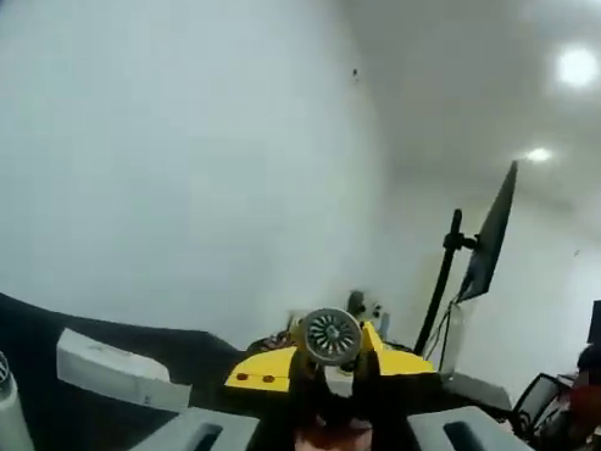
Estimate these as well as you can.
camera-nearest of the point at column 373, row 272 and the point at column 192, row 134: The point at column 192, row 134.
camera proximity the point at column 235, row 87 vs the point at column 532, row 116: The point at column 235, row 87.
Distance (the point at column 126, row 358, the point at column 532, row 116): 2.264 meters.
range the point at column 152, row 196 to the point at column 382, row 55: 1.551 meters.
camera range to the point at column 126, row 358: 0.314 meters.
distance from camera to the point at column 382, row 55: 1.347 meters.
